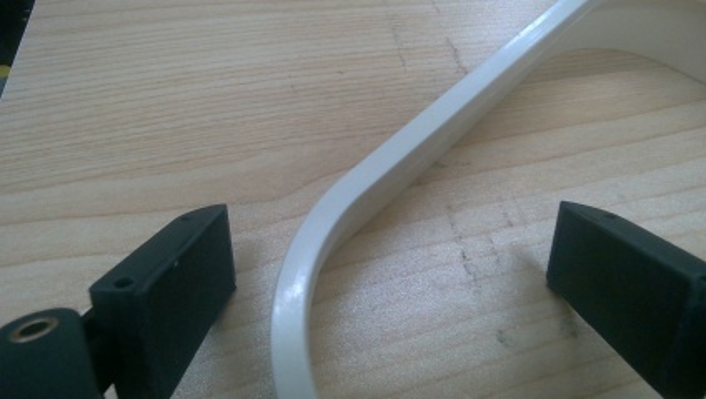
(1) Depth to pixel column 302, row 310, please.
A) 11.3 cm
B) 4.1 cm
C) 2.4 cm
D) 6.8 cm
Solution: D
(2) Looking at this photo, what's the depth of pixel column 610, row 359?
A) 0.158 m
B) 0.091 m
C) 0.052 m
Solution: B
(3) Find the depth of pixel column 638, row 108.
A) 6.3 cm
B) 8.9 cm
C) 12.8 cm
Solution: C
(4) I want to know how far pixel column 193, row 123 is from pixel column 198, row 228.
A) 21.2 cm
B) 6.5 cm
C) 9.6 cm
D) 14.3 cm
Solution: B
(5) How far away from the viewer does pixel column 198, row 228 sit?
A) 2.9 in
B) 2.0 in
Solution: A
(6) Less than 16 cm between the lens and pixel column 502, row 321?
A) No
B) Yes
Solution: B
